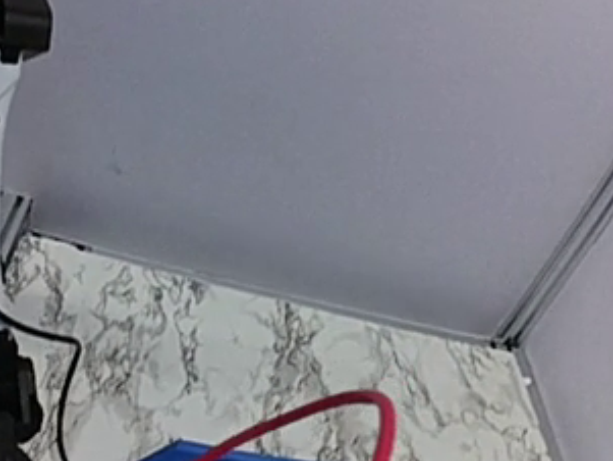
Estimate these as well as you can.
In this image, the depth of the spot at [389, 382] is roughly 0.859 m.
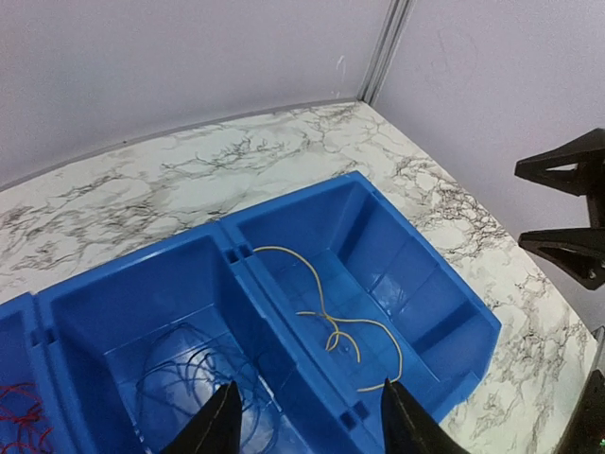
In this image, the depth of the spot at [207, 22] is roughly 0.391 m.
